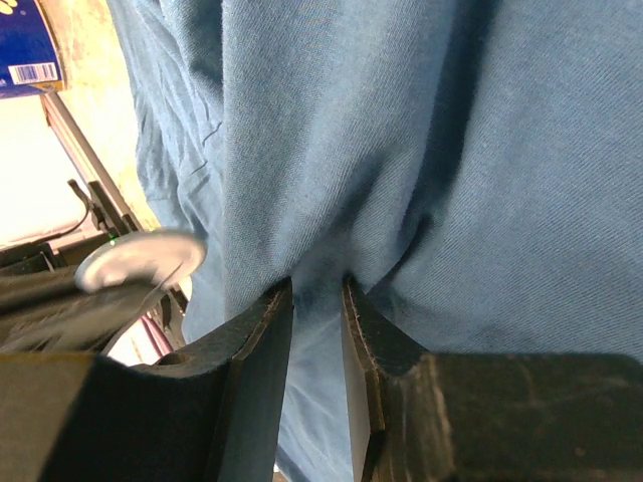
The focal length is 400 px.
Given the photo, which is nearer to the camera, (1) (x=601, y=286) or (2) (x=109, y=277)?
(1) (x=601, y=286)

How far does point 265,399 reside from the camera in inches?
3.82

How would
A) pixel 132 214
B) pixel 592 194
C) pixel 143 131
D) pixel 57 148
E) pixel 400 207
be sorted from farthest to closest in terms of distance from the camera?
pixel 57 148 → pixel 132 214 → pixel 143 131 → pixel 400 207 → pixel 592 194

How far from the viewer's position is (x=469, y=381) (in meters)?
0.032

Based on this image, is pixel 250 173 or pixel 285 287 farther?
pixel 285 287

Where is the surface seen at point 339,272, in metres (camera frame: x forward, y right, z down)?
(0.134, 0.003, 0.011)

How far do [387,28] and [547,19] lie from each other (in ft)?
0.100

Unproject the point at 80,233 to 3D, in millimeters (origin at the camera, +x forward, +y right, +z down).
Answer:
(436, -277, -6)

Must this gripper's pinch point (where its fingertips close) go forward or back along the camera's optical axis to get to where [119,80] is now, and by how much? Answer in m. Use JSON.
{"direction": "forward", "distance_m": 0.142}

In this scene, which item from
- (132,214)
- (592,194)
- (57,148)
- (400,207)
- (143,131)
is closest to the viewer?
(592,194)

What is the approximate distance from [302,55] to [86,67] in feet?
1.131

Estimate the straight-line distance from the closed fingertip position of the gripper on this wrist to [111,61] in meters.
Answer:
0.259

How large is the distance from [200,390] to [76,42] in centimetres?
40.2

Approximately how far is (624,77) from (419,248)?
0.063 m

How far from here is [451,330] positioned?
0.120 m

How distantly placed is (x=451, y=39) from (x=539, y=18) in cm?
1.7

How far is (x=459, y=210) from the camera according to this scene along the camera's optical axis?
0.102m

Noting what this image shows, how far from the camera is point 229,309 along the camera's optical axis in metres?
0.133

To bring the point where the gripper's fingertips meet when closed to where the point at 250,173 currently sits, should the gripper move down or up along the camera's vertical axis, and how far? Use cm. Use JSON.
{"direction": "up", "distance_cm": 3.6}

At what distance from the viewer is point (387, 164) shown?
3.84 inches

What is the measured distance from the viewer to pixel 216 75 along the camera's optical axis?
13.2cm

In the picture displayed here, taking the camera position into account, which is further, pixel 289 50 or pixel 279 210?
pixel 279 210

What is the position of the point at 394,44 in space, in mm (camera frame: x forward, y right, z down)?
(79, 13, -39)

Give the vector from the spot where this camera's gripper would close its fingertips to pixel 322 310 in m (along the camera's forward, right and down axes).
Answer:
(0.005, 0.003, 0.009)

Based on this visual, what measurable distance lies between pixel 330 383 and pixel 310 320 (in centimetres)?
4.8

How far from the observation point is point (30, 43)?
384mm

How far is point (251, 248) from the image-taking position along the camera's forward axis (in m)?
0.119
